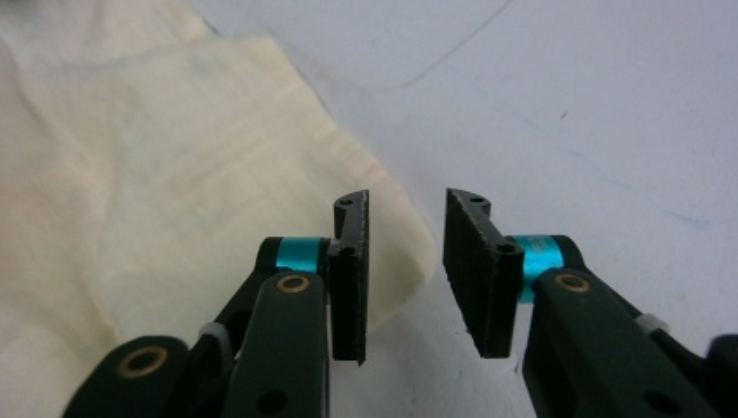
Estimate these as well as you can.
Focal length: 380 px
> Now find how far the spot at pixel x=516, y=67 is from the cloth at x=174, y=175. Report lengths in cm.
Roughly 14.8 cm
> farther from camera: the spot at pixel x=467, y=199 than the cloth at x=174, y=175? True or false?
False
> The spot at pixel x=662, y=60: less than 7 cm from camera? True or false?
False
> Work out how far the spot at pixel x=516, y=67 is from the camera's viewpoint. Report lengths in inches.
Roughly 6.4 in
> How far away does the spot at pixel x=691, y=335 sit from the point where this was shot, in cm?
Roughly 11.7 cm
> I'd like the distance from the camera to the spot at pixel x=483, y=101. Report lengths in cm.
Roughly 15.5 cm
